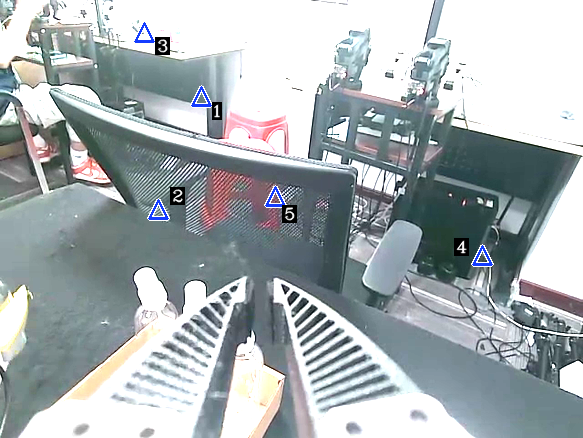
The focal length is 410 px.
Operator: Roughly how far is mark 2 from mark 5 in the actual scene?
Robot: 0.2 meters.
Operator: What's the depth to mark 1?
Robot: 2.1 meters.
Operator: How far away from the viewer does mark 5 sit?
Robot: 0.5 meters.
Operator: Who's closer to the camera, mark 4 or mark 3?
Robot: Mark 4.
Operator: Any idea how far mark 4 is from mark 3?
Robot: 1.8 meters.
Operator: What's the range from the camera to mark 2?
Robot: 0.6 meters.
